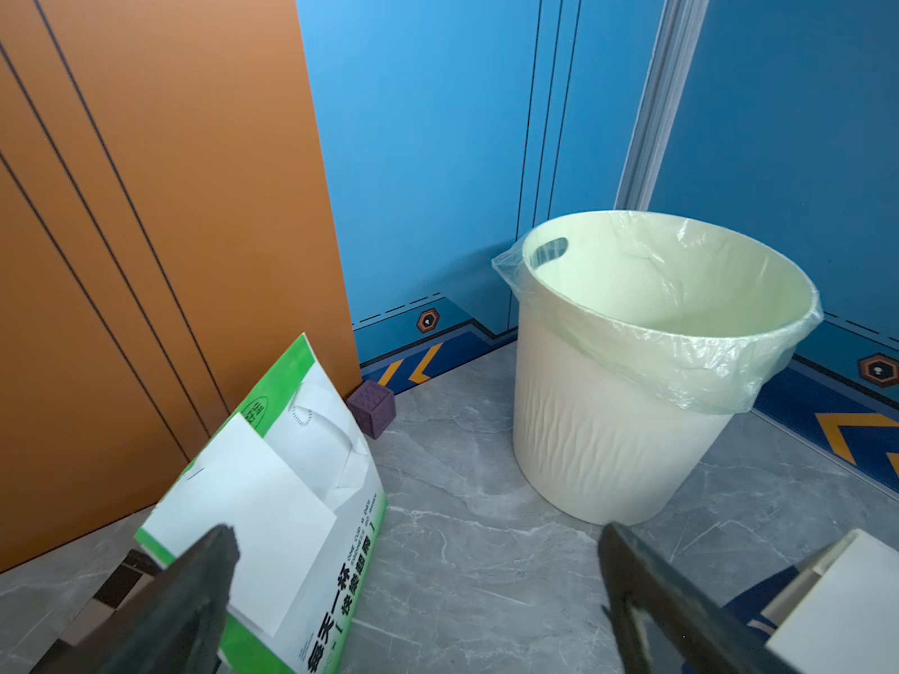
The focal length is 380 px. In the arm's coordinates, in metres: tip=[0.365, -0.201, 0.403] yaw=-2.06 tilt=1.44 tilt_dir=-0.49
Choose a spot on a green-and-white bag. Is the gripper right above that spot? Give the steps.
Green-and-white bag: pixel (283, 478)
Where the gripper would land: below the image
Offset right in the image: about -0.116 m
Offset up in the image: about 0.141 m
Image right, in the arm's axes = (cos(yaw), sin(yaw)) = (cos(-2.06), sin(-2.06)) = (-0.470, -0.883)
Image up, in the arm's axes = (-sin(yaw), cos(yaw)) = (0.883, -0.470)
Move = offset right * image right + offset up * image up = -0.116 * (-0.470, -0.883) + 0.141 * (0.883, -0.470) = (0.179, 0.036) m
Goal = tip + move = (0.365, -0.201) + (0.179, 0.036) = (0.544, -0.165) m
Length of the move = sqrt(0.179^2 + 0.036^2) = 0.183 m
Lined up (within 0.02 m)? 0.183 >= 0.02, so no
